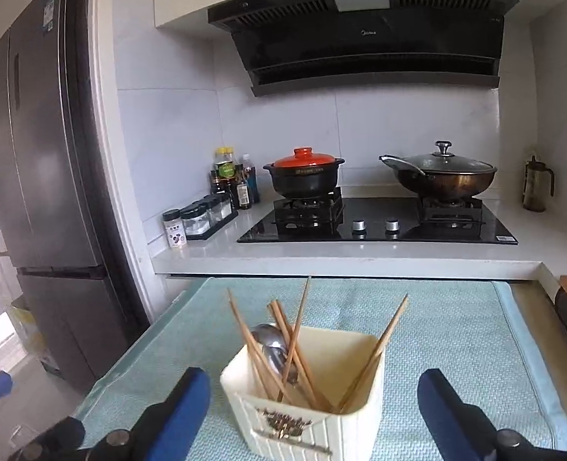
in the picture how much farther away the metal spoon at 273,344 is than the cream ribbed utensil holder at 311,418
The gap is 11.5 cm.
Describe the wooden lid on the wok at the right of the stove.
The wok's lid is not wooden; it is a clear glass lid with a knob on top.
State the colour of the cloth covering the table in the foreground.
The cloth is a light blue-green.
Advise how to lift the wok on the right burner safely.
Grip its handles; beware of heat.
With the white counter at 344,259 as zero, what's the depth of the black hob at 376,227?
About 14.9 cm.
